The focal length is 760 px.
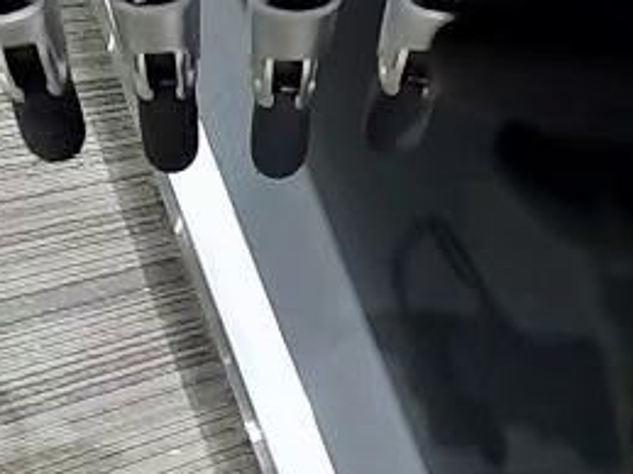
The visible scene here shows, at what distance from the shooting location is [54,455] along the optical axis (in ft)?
1.844

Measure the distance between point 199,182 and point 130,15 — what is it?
366 mm

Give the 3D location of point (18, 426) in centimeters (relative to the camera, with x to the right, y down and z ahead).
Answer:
(-23.0, 14.6, 56.0)

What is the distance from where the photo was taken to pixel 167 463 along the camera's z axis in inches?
23.37

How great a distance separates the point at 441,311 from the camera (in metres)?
0.563

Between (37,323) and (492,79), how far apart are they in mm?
591

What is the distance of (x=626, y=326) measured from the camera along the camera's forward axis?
0.062 meters

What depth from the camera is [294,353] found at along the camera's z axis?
0.502 metres

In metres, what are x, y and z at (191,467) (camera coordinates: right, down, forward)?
(-0.103, 0.190, 0.600)

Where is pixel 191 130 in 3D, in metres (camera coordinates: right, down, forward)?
(-0.034, -0.028, 0.209)

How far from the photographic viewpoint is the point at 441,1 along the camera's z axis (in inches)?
2.69

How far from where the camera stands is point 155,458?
1.941 feet

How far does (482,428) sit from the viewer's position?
538 mm

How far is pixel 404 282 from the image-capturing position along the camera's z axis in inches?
22.05
